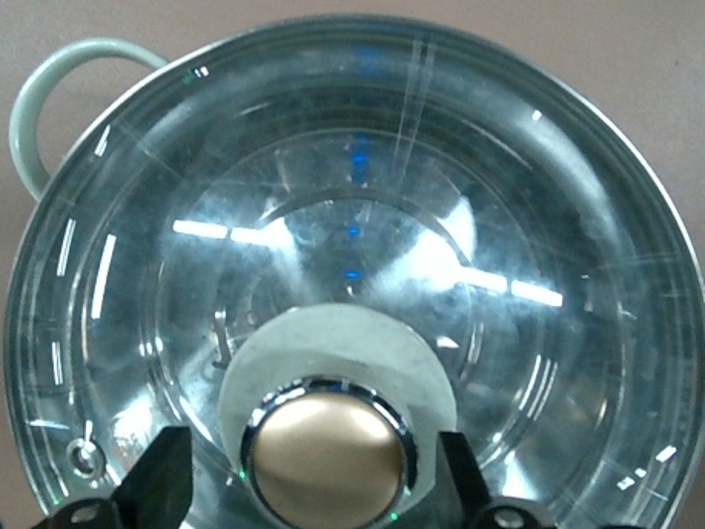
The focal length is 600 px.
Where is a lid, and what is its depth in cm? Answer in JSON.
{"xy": [392, 168], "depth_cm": 26.7}
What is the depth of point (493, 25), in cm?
32.1
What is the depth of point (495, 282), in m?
0.274
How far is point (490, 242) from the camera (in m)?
0.270
